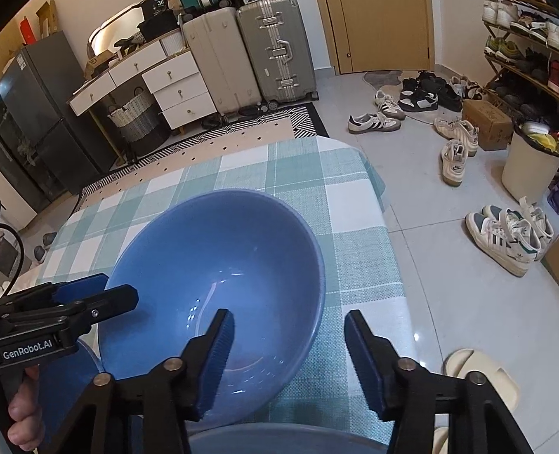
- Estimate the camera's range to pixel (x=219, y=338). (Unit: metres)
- 0.094 m
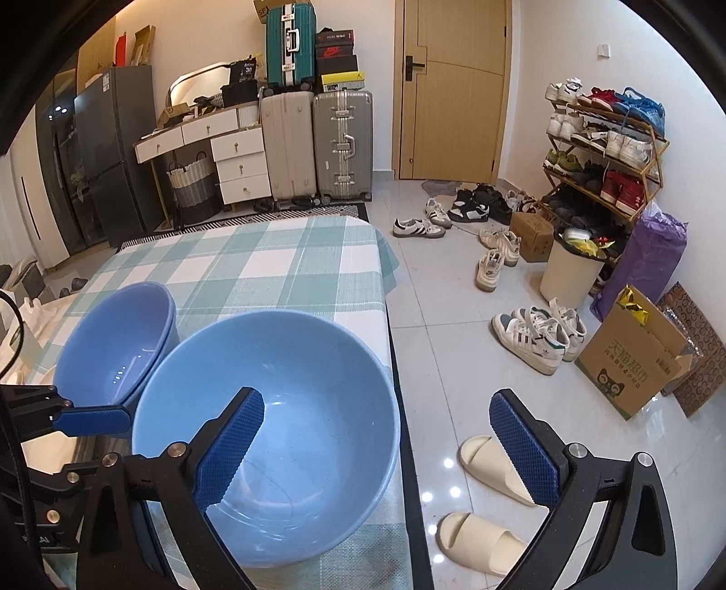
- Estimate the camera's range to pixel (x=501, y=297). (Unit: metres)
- 1.077 m
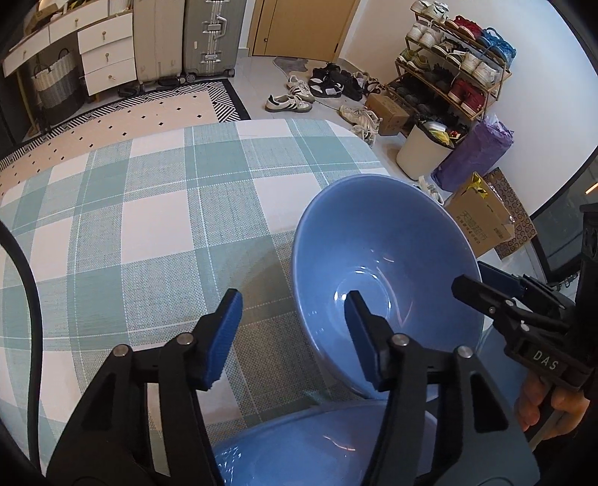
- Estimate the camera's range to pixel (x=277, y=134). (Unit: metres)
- 0.315 m
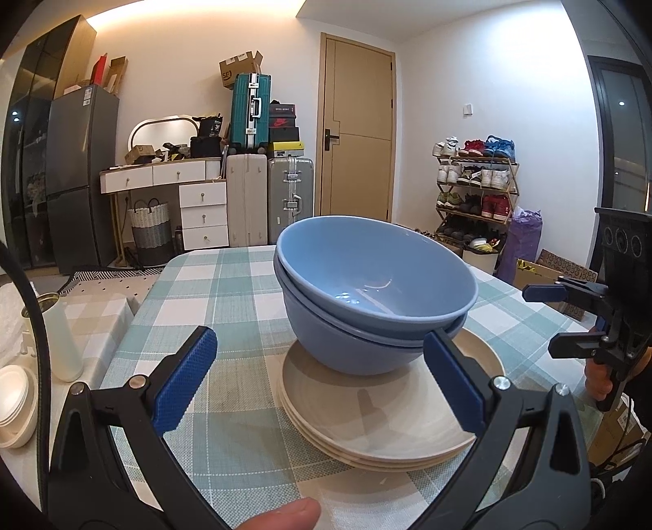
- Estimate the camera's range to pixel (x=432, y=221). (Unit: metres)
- 2.498 m
